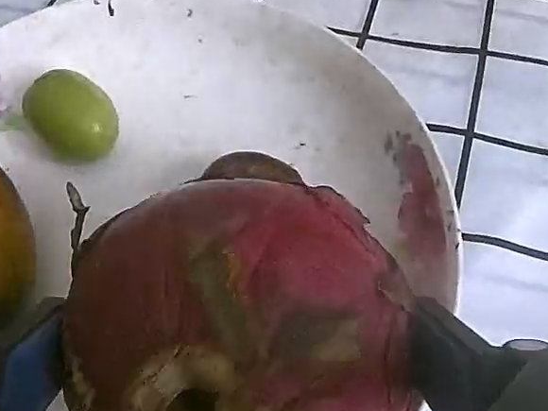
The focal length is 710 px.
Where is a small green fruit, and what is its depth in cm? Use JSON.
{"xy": [68, 110], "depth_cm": 22.7}
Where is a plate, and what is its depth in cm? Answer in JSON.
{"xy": [204, 76], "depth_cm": 24.9}
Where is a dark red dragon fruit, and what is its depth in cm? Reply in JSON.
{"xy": [236, 318], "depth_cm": 10.7}
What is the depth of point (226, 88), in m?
0.24
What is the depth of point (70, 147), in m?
0.23
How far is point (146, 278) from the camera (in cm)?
11.5
